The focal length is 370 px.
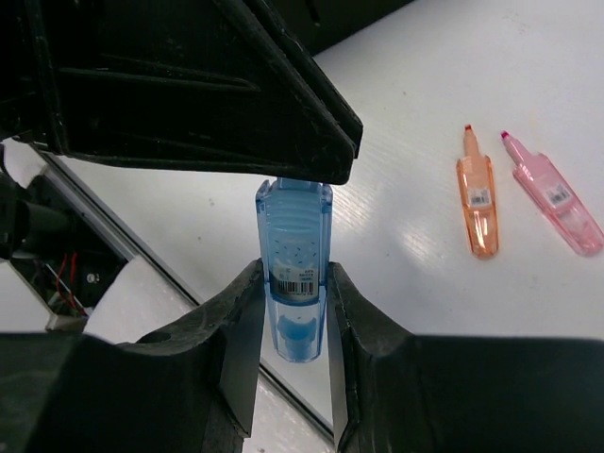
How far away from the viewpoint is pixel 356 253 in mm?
333

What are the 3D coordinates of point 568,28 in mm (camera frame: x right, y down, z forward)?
(221, -167, 314)

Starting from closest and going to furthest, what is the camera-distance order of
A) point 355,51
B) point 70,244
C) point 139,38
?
1. point 139,38
2. point 355,51
3. point 70,244

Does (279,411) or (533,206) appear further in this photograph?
(279,411)

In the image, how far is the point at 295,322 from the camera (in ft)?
0.48

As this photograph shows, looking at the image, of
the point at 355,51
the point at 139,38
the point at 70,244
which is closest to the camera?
the point at 139,38

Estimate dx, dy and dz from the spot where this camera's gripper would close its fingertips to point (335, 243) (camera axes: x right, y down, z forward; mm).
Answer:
(29, -2, 192)

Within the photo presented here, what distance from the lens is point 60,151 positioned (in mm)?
98

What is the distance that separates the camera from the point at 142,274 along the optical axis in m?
0.40

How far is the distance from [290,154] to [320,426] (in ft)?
0.92

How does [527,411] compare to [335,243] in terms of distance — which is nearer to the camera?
[527,411]

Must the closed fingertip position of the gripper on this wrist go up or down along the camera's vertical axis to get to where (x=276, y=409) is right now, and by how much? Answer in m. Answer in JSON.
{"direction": "down", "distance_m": 0.144}

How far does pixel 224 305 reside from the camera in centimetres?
9.7

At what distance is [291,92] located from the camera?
0.325ft

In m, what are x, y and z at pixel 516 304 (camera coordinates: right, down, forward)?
(0.160, 0.062, 0.284)

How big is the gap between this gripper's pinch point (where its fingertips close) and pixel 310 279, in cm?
1.3

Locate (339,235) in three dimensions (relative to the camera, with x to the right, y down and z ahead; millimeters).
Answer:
(27, 11, 341)

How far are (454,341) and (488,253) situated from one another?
28.6cm

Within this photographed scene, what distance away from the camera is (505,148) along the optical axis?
310 mm

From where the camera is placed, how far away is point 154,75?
0.10 m

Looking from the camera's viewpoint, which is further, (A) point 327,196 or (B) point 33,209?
(B) point 33,209

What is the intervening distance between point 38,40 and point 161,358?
0.08 m

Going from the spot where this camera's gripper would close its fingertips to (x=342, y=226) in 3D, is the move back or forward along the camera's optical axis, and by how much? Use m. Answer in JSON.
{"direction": "forward", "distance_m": 0.193}

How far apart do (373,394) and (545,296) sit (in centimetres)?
28.7

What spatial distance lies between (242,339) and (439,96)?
1.037 feet

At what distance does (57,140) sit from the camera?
96 mm

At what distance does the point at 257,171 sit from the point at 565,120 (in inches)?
11.88
